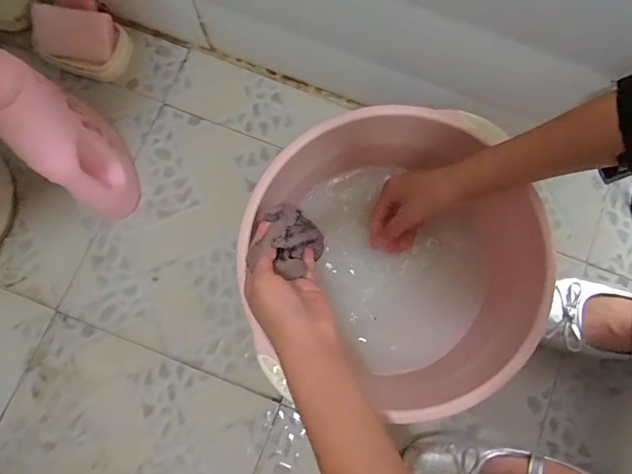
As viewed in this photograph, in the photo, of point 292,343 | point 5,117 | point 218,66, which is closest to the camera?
point 292,343

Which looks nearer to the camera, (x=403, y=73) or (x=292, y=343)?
(x=292, y=343)

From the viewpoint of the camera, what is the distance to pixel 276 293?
0.34 metres

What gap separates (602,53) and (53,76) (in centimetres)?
68.5

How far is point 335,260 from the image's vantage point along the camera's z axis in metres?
0.50

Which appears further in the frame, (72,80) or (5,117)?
(72,80)

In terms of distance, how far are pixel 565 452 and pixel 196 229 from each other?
1.728 feet

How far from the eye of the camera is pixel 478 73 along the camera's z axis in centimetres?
42.3

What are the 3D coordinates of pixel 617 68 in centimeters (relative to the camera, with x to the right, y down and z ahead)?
(25.8, -14.4, 35.0)

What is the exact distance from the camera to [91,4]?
22.18 inches

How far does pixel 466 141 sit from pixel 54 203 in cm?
51.8

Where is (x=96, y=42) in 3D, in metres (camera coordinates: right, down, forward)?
(-0.293, -0.260, 0.567)

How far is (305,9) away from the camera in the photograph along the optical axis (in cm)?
43.4

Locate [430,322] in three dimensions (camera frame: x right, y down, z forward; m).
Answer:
(0.132, 0.099, 0.476)

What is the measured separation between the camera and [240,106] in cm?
57.1

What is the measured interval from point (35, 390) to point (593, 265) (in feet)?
2.29

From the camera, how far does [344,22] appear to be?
0.43 m

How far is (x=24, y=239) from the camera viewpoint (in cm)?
54.4

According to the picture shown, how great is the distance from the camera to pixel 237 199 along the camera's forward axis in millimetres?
545

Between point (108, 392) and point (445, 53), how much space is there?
1.744 feet

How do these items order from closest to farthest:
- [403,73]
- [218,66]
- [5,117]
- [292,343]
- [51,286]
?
[292,343] < [5,117] < [403,73] < [51,286] < [218,66]

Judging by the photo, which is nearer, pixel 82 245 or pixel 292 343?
pixel 292 343
